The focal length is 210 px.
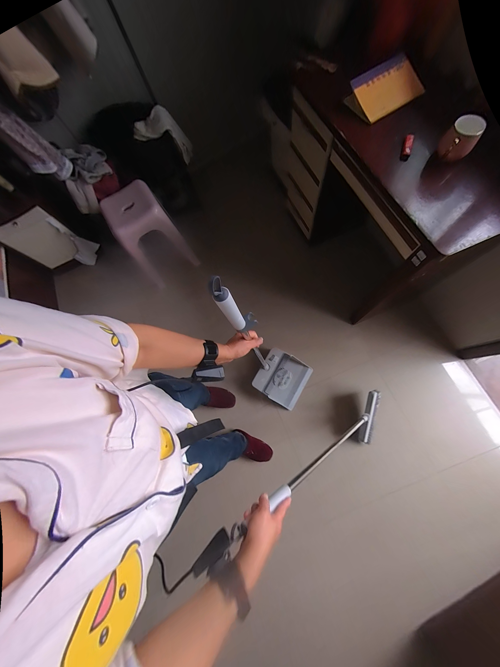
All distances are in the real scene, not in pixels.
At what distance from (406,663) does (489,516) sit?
2.244 feet

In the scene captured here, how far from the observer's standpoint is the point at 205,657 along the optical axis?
0.264 metres

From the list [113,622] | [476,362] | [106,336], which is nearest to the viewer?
[113,622]

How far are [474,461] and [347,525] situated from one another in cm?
67.2

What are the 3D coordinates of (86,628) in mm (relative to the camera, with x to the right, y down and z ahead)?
(-128, 231, 167)

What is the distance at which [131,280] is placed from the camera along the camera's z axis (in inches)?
60.05

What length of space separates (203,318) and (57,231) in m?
1.033

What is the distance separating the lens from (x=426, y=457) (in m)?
1.060

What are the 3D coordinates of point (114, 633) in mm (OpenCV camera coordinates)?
(-118, 261, 185)

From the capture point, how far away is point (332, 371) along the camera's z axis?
1183mm

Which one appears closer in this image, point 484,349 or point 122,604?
point 122,604

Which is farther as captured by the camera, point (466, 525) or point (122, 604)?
point (466, 525)

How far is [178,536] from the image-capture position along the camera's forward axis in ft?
3.071

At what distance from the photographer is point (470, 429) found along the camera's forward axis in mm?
1027

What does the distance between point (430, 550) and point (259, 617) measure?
86.5 centimetres

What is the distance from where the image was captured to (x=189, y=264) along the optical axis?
144.0 centimetres

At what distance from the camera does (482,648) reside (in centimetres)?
78.5

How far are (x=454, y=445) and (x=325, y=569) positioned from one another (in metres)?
0.859

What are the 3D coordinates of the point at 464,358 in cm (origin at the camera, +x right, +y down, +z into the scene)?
(109.4, 12.6, 108.6)

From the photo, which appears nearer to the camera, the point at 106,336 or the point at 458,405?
the point at 106,336

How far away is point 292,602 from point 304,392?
0.983 m

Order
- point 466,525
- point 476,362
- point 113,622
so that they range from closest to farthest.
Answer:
1. point 113,622
2. point 466,525
3. point 476,362

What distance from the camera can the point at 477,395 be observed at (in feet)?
3.465
